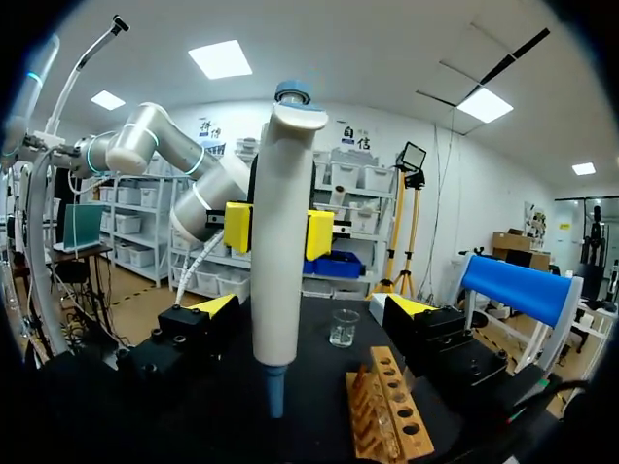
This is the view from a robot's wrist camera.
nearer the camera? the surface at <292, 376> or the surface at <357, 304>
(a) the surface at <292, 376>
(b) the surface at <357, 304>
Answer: a
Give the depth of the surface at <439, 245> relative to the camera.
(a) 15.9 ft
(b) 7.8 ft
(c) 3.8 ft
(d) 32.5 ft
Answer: b
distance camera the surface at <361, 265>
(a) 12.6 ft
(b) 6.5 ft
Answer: b
